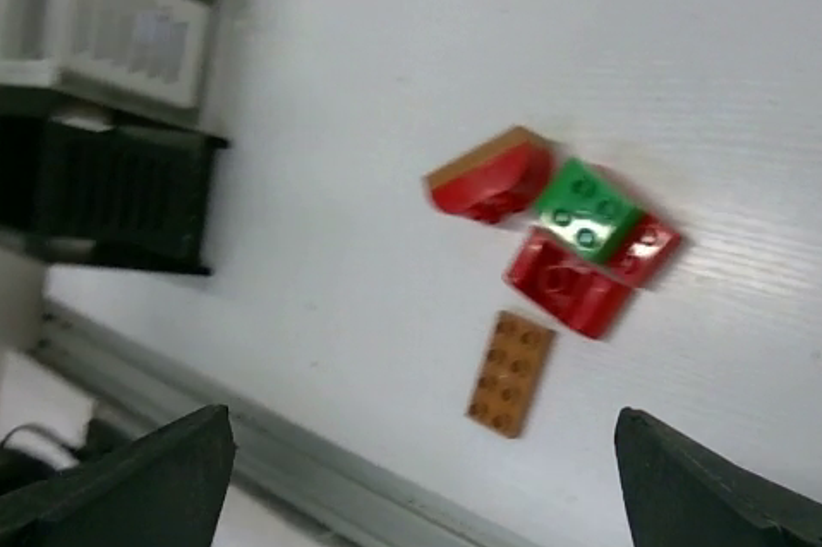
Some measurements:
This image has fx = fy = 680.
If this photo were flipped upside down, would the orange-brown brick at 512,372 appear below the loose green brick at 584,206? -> no
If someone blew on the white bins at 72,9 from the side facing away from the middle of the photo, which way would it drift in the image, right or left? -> right
